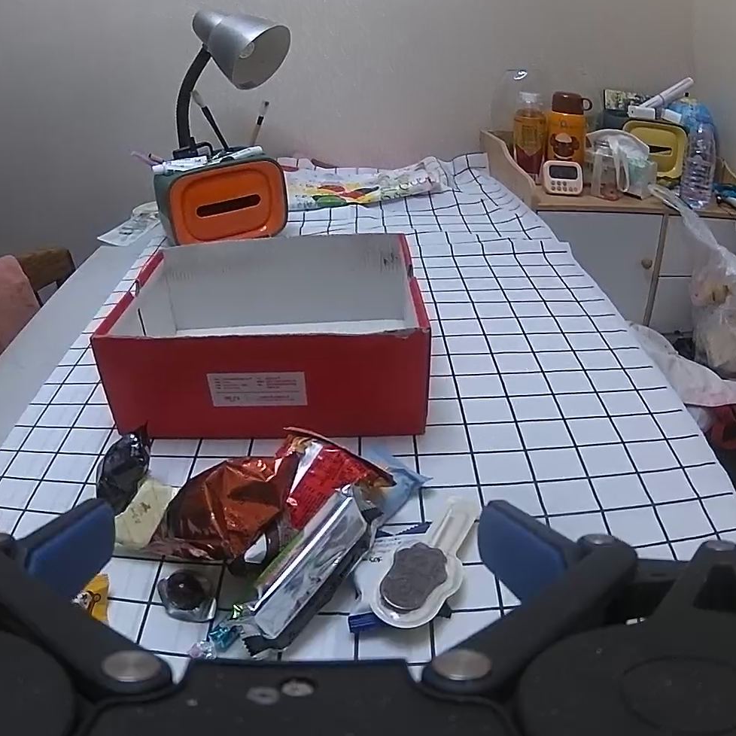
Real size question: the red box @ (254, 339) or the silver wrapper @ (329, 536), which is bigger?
the red box
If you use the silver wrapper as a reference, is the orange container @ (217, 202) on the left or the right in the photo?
left
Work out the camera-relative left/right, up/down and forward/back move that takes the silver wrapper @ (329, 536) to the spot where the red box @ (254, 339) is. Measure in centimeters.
left by 5.3 cm; up by 12.6 cm; forward by 9.8 cm
